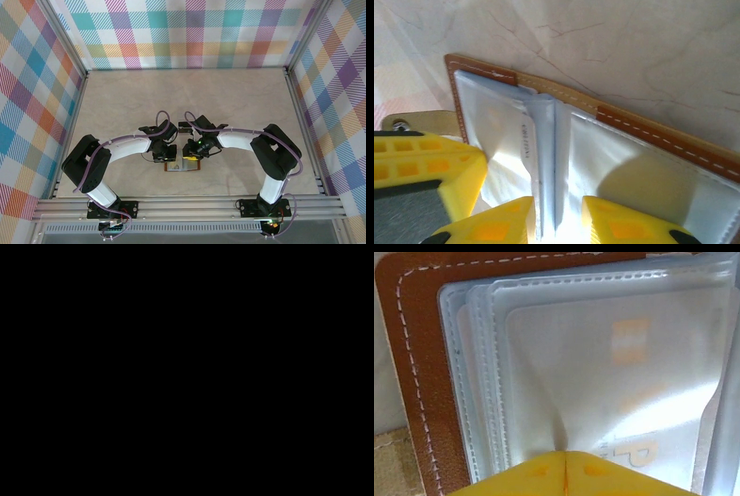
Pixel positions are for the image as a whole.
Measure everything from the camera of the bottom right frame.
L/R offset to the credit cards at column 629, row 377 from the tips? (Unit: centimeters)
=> Right by 1.5 cm.
